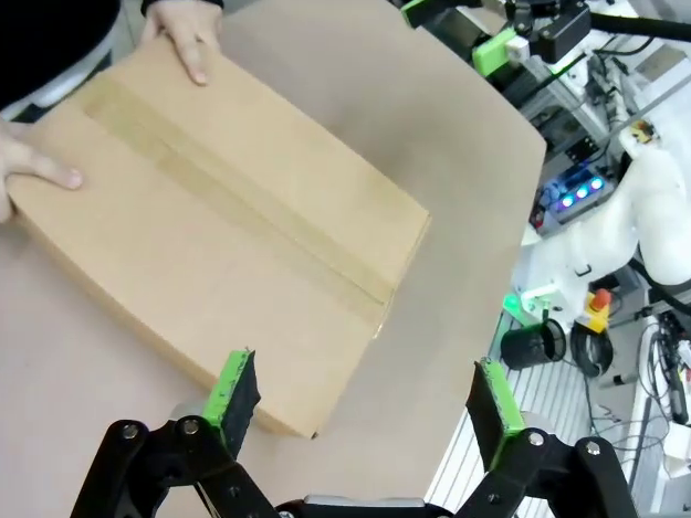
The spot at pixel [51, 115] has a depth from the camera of 11 in.
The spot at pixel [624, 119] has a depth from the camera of 59 in.
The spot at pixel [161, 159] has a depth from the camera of 12 in.
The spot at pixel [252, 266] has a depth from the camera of 12 in.
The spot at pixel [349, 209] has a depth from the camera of 14 in.
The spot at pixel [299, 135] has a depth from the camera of 15 in.
